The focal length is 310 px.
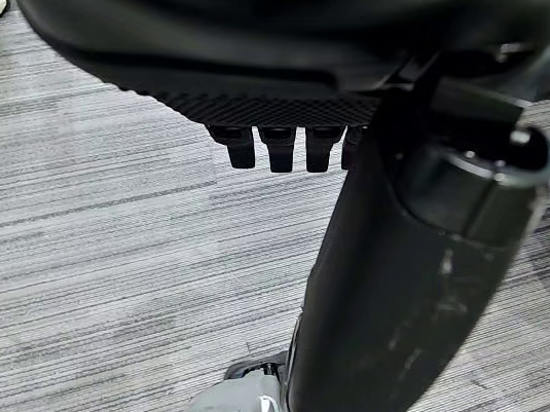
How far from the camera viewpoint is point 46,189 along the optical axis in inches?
27.56

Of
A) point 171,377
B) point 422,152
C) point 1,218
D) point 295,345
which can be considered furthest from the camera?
point 1,218

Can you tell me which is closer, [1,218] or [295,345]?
[295,345]

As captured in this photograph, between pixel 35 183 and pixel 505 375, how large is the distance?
100.9 cm

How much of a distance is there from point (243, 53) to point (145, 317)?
0.651 m

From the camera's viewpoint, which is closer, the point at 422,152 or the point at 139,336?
the point at 422,152

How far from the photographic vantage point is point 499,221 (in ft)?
0.141

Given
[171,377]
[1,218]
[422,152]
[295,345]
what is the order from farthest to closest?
1. [1,218]
2. [171,377]
3. [295,345]
4. [422,152]

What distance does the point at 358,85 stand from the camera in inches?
2.17

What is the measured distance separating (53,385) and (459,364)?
2.386 ft

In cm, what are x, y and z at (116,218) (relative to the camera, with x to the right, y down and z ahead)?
(-32.0, 2.5, 67.6)

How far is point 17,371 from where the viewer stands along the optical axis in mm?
585

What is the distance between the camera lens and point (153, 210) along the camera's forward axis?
68.0 centimetres

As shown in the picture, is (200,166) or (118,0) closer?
(118,0)

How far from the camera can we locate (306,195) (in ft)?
2.235

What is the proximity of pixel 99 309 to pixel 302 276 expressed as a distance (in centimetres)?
38.5

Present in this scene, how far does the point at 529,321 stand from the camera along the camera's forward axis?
57.8cm

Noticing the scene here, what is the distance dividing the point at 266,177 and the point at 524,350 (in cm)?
62.3

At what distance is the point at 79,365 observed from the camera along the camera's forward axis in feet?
1.934

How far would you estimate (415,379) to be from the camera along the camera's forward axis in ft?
0.204

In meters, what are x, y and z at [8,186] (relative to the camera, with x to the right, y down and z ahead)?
(-0.546, -0.040, 0.703)

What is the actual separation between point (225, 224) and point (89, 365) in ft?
1.118

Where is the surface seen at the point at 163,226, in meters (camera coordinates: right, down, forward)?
(-0.225, 0.042, 0.668)
